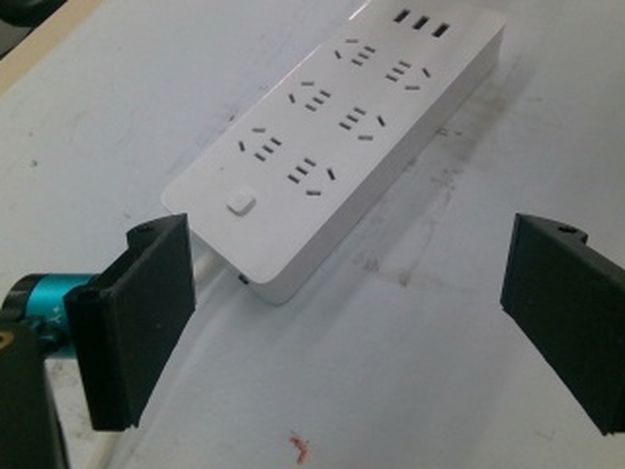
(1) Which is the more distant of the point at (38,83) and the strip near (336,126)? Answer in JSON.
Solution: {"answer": "point at (38,83)"}
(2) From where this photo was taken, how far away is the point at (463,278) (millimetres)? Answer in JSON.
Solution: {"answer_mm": 209}
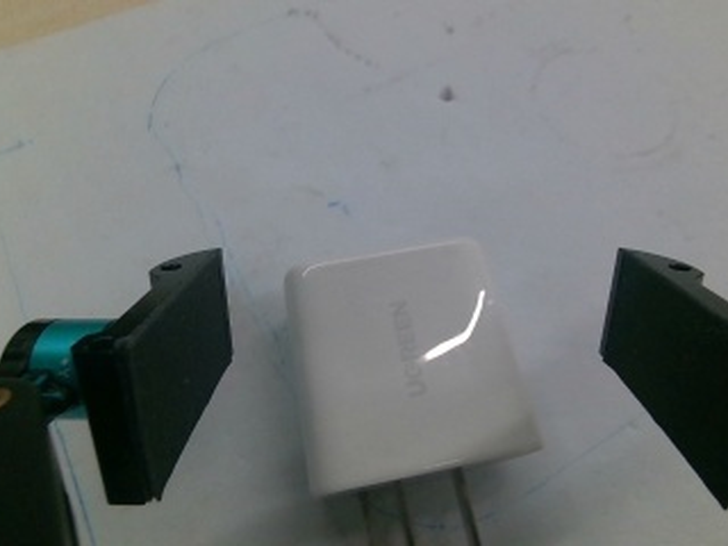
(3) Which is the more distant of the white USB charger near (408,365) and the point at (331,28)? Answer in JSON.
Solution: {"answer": "point at (331,28)"}
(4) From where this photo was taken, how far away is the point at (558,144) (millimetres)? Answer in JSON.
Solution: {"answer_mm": 158}
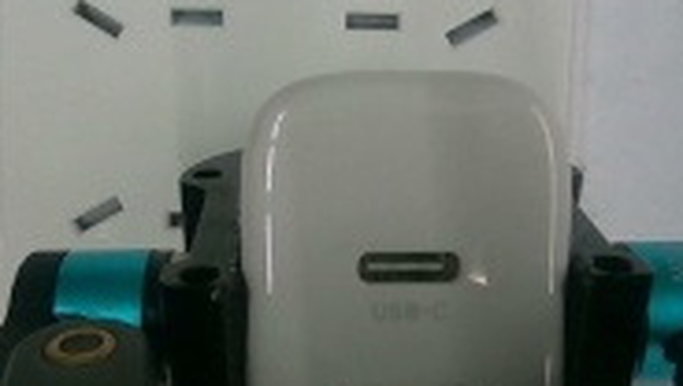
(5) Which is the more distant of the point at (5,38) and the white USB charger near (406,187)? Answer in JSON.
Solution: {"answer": "point at (5,38)"}
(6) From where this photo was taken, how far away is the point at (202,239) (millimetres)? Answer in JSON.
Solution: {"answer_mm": 93}
